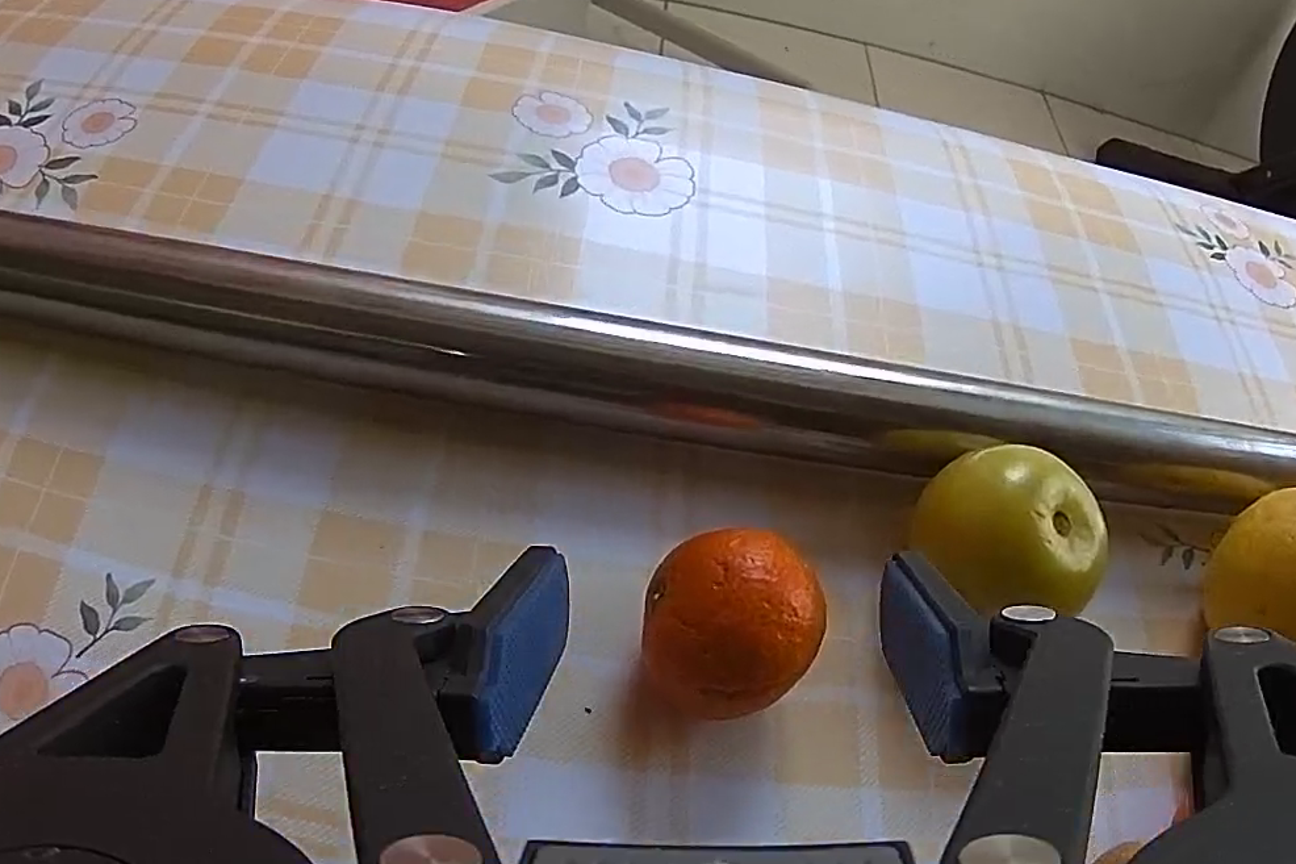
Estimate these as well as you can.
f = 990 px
> Is the orange at pixel [734, 609] narrow enough for the robot's fingers, which open to 2.3 inches?
yes
> In terms of the image's left and right, which way does the orange at pixel [734, 609] go to reach the apple?
right
